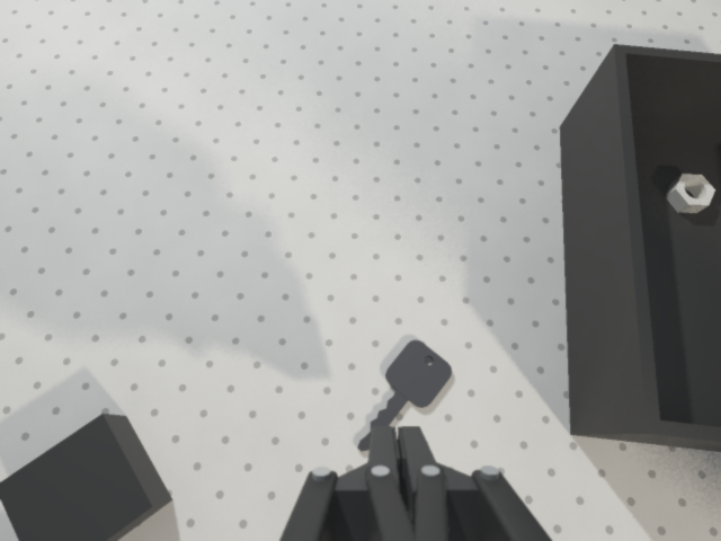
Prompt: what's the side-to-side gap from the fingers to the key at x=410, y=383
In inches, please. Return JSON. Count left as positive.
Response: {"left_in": -0.4}

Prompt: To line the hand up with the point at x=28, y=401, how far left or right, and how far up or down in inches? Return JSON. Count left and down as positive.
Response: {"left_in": 5.9, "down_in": 0.0}

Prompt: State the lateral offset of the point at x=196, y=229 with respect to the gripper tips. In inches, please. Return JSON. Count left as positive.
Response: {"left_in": 3.5}

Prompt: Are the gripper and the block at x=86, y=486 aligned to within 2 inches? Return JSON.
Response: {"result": false}

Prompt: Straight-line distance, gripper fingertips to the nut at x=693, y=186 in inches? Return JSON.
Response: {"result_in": 7.6}

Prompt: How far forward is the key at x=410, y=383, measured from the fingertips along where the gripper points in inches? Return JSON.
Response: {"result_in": 1.8}

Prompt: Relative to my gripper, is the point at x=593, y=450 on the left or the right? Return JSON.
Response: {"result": "right"}

